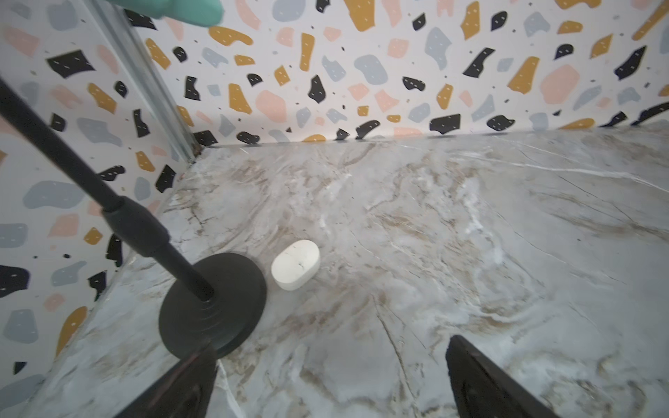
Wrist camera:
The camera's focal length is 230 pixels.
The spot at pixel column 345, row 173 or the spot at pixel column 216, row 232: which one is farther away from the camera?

The spot at pixel column 345, row 173 is the more distant one.

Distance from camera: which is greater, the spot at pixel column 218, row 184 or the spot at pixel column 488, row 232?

The spot at pixel column 218, row 184 is the farther one.

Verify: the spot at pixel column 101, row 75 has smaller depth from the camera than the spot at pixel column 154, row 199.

Yes

